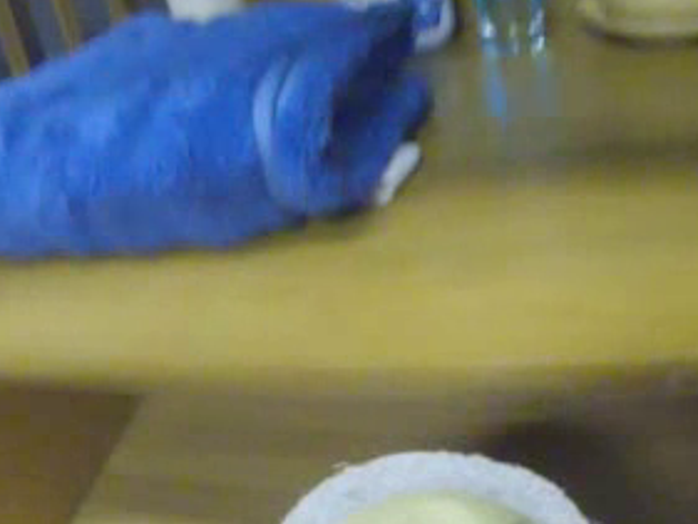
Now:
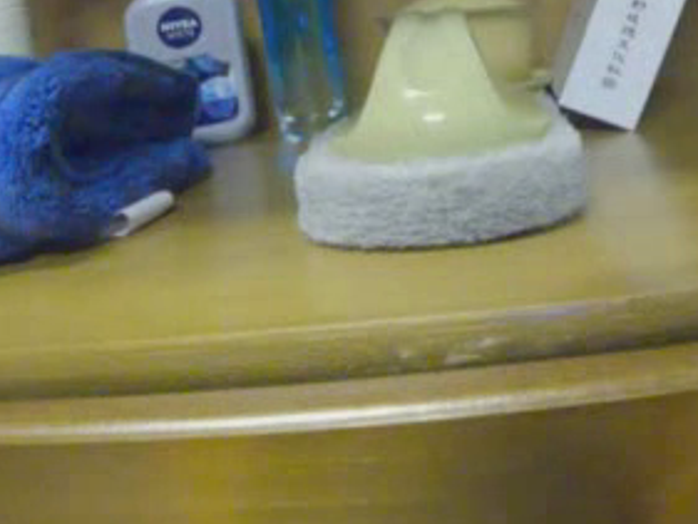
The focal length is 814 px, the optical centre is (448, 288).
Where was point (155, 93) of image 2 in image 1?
[387, 51]
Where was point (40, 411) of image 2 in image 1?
[381, 408]
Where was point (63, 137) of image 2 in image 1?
[337, 126]
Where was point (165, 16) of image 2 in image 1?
out of view
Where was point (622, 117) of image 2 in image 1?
out of view
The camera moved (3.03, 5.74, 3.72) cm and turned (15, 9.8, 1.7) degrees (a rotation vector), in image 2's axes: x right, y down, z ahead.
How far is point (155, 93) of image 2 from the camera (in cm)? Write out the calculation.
Match in image 1: (387, 51)
Lens distortion: too large to triangulate
Depth by eye: about 28.0 cm
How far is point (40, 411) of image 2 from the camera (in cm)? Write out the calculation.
Match in image 1: (381, 408)
Lens distortion: too large to triangulate
Depth by eye: about 13.9 cm
